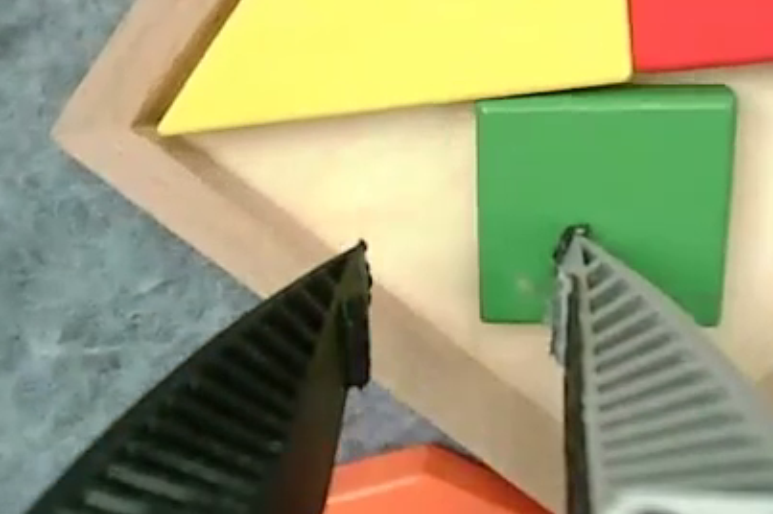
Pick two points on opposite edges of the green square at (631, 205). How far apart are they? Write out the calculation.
Real size: about 3.6 cm
Edges: (478, 205), (729, 205)
Size in the image = 729 - 478 = 251 px
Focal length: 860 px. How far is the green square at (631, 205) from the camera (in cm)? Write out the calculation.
Distance = focal length * real size / size in the image = 860 * 3.6 / 251 = 12.3 cm
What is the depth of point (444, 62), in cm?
12.1
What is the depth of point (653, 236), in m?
0.13
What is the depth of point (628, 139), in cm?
12.2
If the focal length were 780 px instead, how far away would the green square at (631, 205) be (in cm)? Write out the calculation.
Distance = focal length * real size / size in the image = 780 * 3.6 / 251 = 11.2 cm
